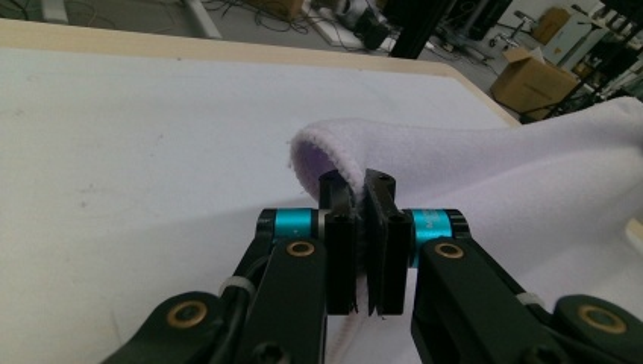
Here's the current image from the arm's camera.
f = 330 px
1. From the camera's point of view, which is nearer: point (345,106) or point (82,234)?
Point (82,234) is closer.
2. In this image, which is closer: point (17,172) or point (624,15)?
The closer one is point (17,172).
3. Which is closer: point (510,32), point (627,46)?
The closer one is point (627,46).
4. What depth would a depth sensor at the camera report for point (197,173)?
Depth: 19.5 cm.
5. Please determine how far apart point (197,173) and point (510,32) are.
Best guess: 477.3 cm.
